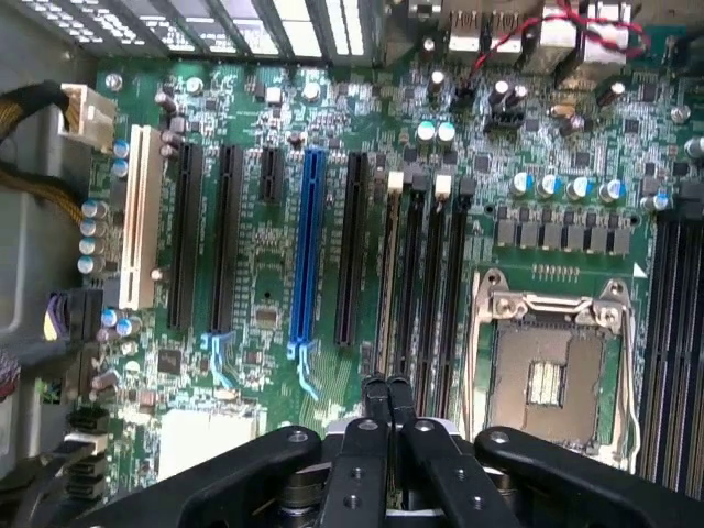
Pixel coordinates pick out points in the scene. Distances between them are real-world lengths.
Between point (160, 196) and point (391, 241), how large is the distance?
0.376ft

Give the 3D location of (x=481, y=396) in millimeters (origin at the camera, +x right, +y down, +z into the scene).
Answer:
(61, 60, 203)

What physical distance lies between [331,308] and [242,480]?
125mm

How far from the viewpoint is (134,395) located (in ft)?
0.71

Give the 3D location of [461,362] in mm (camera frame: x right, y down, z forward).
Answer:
(52, 44, 203)

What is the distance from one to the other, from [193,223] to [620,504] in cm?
19.3

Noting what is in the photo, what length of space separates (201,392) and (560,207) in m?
0.20

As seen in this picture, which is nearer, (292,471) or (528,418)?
(292,471)

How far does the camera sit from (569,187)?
7.76 inches

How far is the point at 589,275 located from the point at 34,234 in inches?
10.03

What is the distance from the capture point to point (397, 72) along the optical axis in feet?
0.67

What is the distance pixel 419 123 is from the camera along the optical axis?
0.673 feet

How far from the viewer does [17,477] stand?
20.2 centimetres

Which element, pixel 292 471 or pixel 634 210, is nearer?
pixel 292 471

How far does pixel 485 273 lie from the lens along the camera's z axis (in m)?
0.20

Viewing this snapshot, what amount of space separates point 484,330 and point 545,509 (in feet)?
0.38

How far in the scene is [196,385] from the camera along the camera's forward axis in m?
0.21

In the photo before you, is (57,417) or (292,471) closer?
(292,471)

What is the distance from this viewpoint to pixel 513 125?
7.63 inches

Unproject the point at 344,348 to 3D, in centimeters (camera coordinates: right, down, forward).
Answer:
(-0.3, 3.8, 20.9)

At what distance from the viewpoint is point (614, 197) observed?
0.19m
